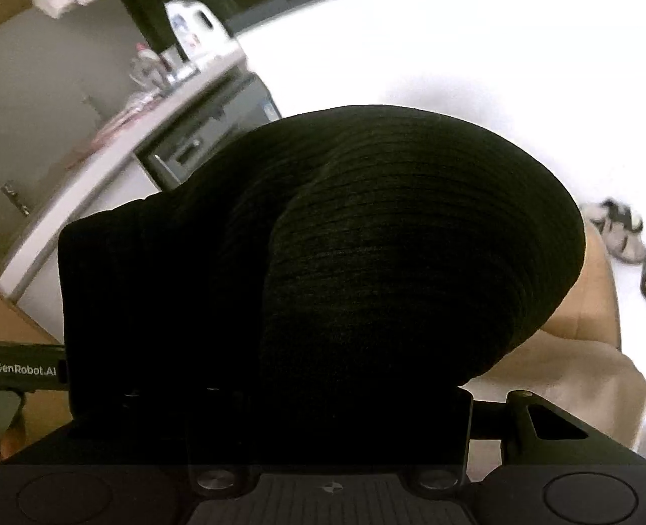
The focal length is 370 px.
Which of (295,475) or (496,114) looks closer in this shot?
(295,475)

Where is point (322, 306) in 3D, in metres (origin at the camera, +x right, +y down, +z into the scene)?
(0.000, 0.010, 0.084)

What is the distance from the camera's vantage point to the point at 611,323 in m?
0.30

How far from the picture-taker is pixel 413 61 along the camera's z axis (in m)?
1.14

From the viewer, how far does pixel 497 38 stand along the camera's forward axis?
936mm

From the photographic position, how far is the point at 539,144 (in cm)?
112.7

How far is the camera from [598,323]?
0.30 meters

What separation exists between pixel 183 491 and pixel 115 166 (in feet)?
3.89

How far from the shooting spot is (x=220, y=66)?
1.35m

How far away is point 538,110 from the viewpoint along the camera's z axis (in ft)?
3.40

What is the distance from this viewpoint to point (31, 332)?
708mm

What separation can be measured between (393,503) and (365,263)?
4.9cm

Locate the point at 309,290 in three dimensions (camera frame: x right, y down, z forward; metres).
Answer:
(-0.003, 0.006, 0.086)

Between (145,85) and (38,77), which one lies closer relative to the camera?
(38,77)

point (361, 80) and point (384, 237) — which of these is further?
point (361, 80)

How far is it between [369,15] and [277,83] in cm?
52.7

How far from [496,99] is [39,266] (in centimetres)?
145.3

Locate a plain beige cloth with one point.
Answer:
(592, 377)
